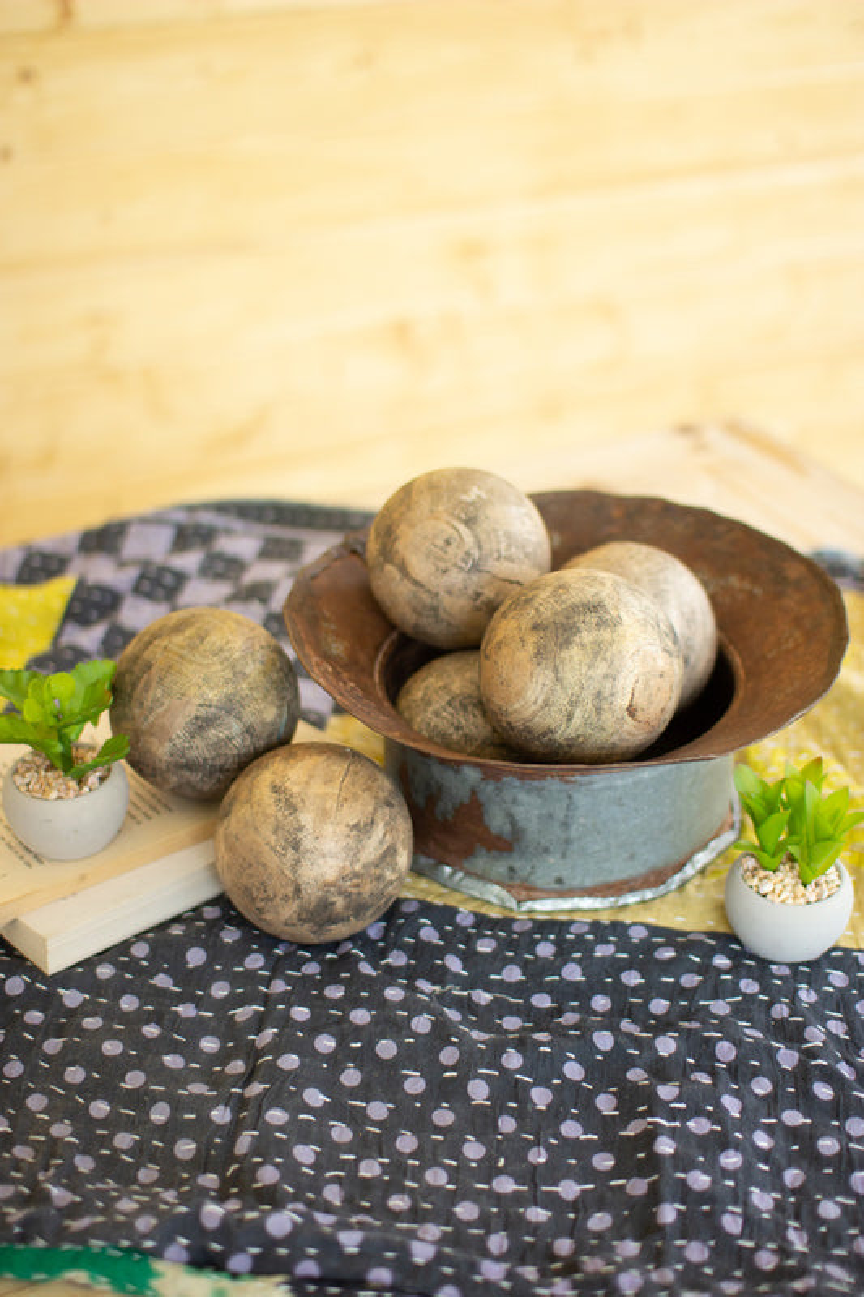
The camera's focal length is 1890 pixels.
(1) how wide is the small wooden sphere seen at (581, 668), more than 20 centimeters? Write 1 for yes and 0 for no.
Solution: 0
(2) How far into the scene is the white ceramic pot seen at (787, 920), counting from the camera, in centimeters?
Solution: 94.6 centimeters
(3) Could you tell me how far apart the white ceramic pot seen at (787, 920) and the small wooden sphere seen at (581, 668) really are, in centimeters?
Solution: 16.6 centimeters
